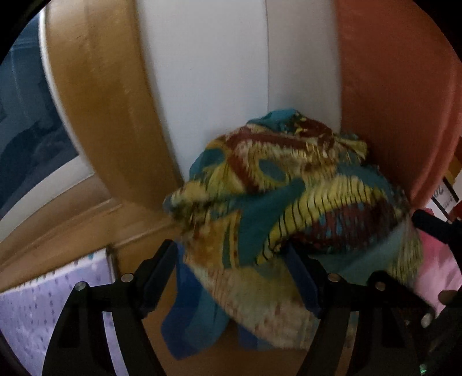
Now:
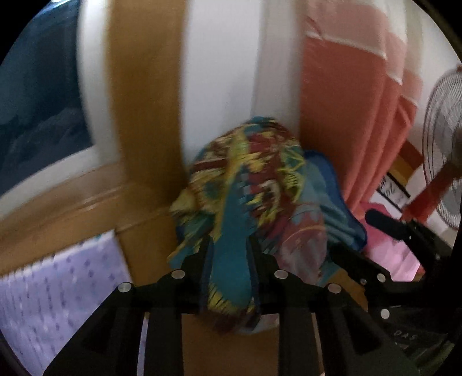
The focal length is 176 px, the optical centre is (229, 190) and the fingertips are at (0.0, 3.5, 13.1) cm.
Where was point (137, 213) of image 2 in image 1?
[131, 228]
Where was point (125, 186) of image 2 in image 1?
[113, 201]
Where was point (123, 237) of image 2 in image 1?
[119, 254]
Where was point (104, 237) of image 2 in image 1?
[98, 255]
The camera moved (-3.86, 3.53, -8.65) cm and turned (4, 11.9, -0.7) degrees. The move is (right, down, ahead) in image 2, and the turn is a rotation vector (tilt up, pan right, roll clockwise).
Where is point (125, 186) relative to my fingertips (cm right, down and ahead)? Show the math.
In image 1: (113, 201)
Lens distortion: too large to triangulate
Depth by eye ≈ 26.9 cm
Right of the camera ≈ -18.2 cm
Down from the camera ≈ -0.8 cm
From the fingertips = (right, down, depth) - fingertips = (-18.2, -0.8, 26.9) - (0.0, 3.5, 13.1) = (-18.2, -4.3, 13.8) cm
If I closed now, would that point be between the fingertips? no
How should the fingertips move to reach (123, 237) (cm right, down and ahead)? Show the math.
In image 1: (119, 254)
Lens distortion: too large to triangulate
Depth by eye ≈ 27.6 cm
Right of the camera ≈ -19.7 cm
Down from the camera ≈ 8.6 cm
From the fingertips = (right, down, depth) - fingertips = (-19.7, 8.6, 27.6) - (0.0, 3.5, 13.1) = (-19.7, 5.1, 14.5) cm
If I closed now, would that point be between the fingertips? no
